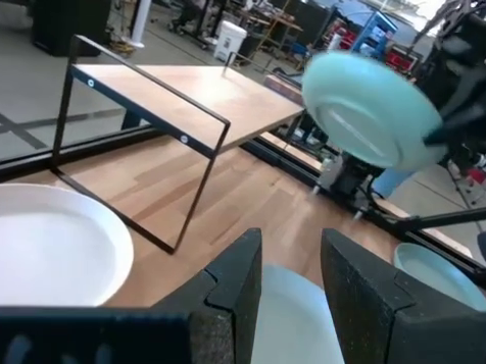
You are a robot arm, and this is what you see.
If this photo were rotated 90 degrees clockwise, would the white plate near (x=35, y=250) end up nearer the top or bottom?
top

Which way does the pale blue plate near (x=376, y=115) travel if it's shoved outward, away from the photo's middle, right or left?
right

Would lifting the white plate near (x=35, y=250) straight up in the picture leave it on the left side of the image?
yes

